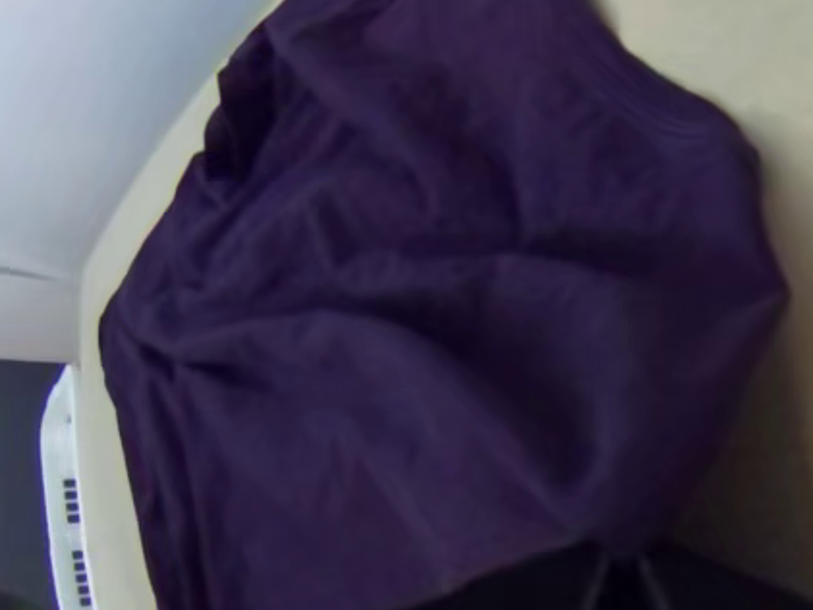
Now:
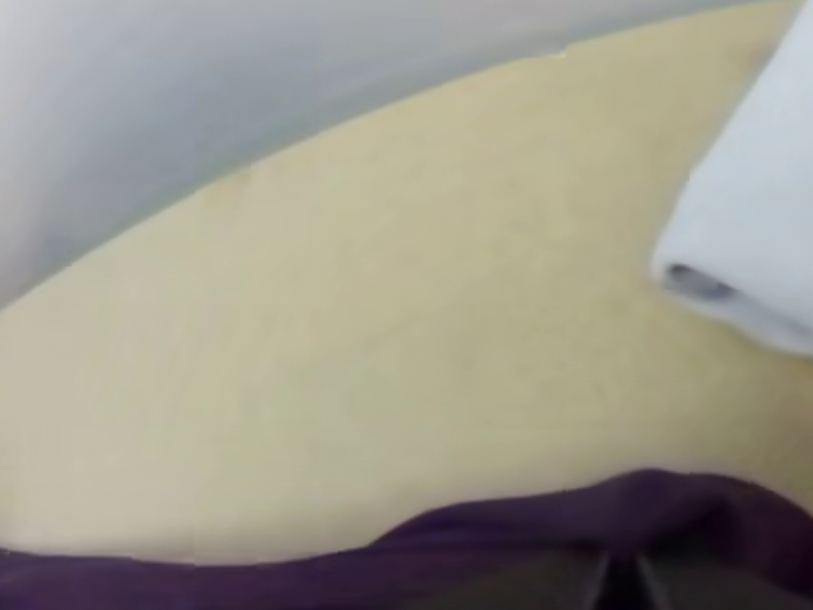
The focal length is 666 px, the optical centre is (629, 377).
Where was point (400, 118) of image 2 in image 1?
out of view
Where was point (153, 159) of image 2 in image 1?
[227, 23]
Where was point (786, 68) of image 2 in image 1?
out of view
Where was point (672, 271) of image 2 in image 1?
out of view
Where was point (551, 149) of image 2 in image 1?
out of view
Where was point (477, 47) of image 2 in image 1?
out of view
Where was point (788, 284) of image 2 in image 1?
out of view
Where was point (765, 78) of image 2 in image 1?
out of view
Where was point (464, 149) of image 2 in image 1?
out of view
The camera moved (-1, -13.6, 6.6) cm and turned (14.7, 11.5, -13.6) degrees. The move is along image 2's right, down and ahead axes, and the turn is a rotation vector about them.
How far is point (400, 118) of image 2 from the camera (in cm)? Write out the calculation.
Match in image 1: out of view, so can't triangulate
Depth ≈ 30.0 cm
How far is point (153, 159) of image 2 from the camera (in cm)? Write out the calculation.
Match in image 1: (227, 23)
Lens distortion: too large to triangulate
Depth ≈ 46.2 cm
